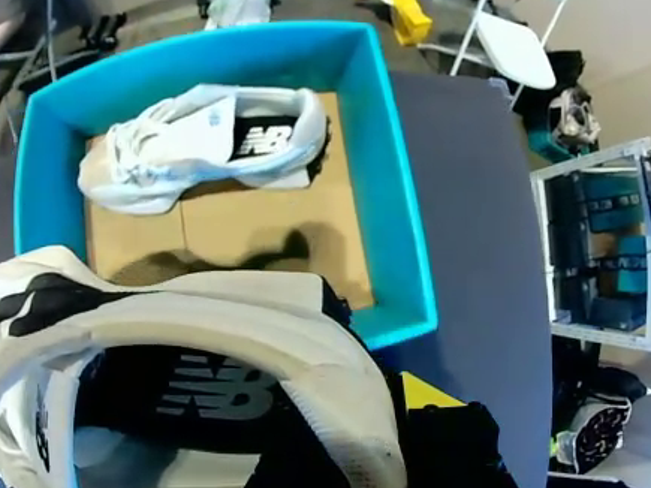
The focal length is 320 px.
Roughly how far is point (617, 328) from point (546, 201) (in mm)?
690

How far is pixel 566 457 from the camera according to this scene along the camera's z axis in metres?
0.801

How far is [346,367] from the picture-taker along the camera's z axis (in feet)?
0.255

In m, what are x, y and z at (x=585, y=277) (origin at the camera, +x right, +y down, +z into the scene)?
(1.089, 0.134, 0.994)

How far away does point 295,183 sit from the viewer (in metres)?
0.355

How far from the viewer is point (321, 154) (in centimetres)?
36.9

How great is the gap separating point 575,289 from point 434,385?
1157 millimetres

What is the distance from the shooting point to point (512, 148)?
1.462ft

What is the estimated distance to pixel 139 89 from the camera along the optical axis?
0.888 ft

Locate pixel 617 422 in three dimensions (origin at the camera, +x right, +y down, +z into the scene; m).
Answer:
(1.066, 0.684, 0.651)

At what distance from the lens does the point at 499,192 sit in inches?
17.03

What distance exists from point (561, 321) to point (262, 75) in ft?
5.039

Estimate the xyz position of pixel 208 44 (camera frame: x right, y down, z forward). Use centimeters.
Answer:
(-11.9, -18.6, 24.1)

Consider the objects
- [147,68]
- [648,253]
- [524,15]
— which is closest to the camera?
[147,68]

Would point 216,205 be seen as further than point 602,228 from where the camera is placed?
No

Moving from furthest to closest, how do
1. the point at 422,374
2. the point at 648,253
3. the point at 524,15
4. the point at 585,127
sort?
the point at 524,15
the point at 585,127
the point at 648,253
the point at 422,374

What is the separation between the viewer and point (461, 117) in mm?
433

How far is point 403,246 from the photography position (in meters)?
0.274

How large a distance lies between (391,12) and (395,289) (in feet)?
5.343

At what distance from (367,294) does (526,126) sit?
5.298 feet

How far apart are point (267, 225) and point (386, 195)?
0.482 feet

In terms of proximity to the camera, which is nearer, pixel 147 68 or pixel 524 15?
pixel 147 68

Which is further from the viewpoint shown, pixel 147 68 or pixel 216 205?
pixel 216 205
